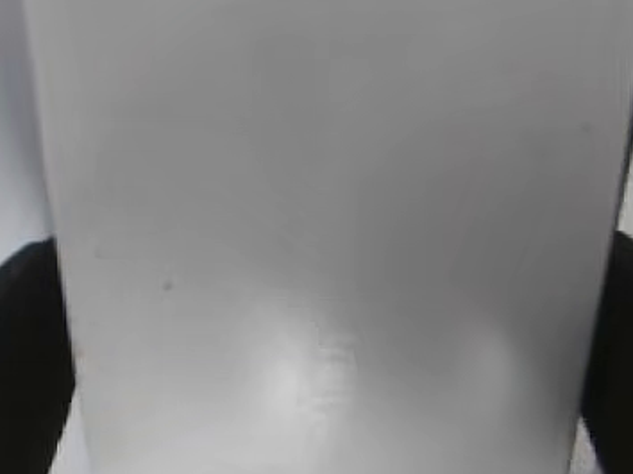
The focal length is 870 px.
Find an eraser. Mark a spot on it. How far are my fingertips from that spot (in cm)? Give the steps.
Where the fingertips would meet: pixel (324, 296), depth ≈ 12.1 cm
Eraser: pixel (329, 127), depth ≈ 9.5 cm
Ahead = object depth - fingertip depth = 9.5 - 12.1 = -2.6 cm
Right of the fingertips ≈ 0.1 cm
Down from the fingertips ≈ -2.4 cm
Distance = sqrt(ahead^2 + right^2 + down^2) = sqrt((-2.6)^2 + 0.1^2 + (-2.4)^2) = 3.5 cm
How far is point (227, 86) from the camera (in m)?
0.093
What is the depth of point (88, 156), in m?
0.097
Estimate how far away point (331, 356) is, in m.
0.107
